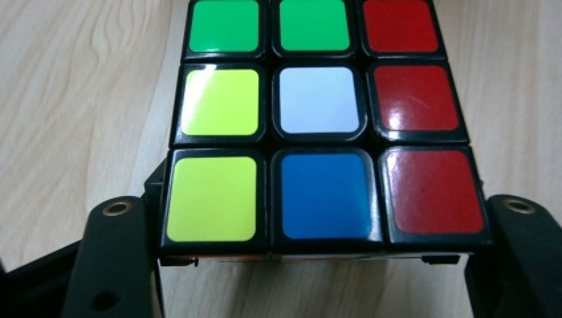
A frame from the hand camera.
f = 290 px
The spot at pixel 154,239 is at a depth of 6.7 cm.
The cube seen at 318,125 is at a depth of 6.9 cm.
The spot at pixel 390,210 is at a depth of 6.2 cm.
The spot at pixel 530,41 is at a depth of 12.9 cm.
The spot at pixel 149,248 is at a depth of 6.1 cm.
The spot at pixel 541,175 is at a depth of 10.8 cm.
